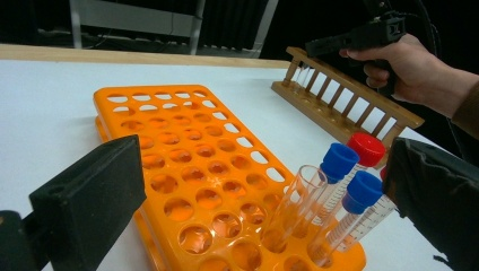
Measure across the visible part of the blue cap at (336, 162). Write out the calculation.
True span ≈ 1.5 cm
Endpoints: (326, 152), (347, 173)
Span in the image = √((347 - 326)² + (173 - 152)²) = 30 px
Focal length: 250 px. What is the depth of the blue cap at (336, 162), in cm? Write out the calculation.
Depth = focal length · true span / span in the image = 250 · 1.5 / 30 = 12.5 cm
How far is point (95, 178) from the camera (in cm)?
6.1
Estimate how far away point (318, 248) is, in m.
0.152
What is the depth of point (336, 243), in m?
0.147
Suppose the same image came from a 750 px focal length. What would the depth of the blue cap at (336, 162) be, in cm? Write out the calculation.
Depth = focal length · true span / span in the image = 750 · 1.5 / 30 = 37.5 cm
